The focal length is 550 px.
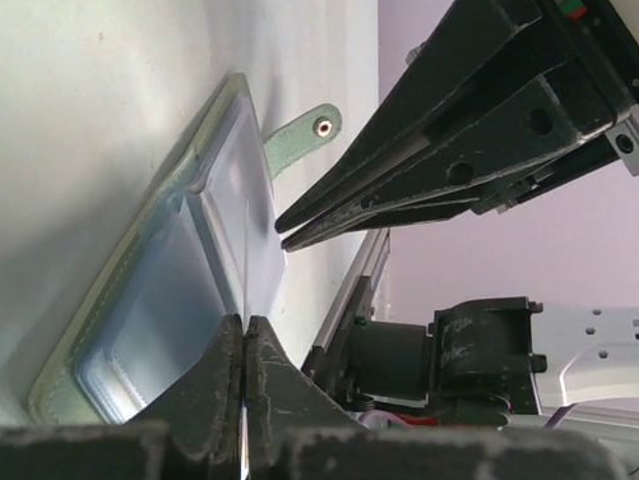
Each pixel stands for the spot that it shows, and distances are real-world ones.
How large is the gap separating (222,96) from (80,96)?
0.08m

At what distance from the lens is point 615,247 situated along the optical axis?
707mm

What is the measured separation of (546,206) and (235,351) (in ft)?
2.19

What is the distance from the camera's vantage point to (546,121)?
167mm

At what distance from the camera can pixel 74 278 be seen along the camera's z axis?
0.13 m

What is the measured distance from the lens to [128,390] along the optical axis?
13.7 centimetres

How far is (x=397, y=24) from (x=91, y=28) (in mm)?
586

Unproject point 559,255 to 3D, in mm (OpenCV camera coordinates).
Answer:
(296, 21, 724)

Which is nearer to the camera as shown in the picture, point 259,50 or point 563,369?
point 259,50

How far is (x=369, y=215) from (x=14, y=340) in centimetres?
13.7

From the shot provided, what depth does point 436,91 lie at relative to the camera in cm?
18.5

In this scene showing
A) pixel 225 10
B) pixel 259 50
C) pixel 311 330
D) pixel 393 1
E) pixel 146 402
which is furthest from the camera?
pixel 393 1

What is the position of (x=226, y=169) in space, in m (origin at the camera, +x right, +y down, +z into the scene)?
(-0.033, -0.025, 0.190)

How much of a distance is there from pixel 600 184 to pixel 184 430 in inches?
28.06

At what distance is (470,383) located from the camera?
1.349ft

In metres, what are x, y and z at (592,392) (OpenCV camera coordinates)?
(0.186, 0.106, 0.397)

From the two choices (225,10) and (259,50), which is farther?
(259,50)

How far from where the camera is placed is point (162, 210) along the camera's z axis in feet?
0.54

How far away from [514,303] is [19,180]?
38.7 cm

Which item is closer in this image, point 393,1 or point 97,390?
point 97,390

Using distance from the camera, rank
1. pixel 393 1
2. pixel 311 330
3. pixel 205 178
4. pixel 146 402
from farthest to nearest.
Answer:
1. pixel 393 1
2. pixel 311 330
3. pixel 205 178
4. pixel 146 402

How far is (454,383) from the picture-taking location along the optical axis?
0.41 m

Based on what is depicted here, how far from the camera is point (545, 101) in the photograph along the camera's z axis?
164mm
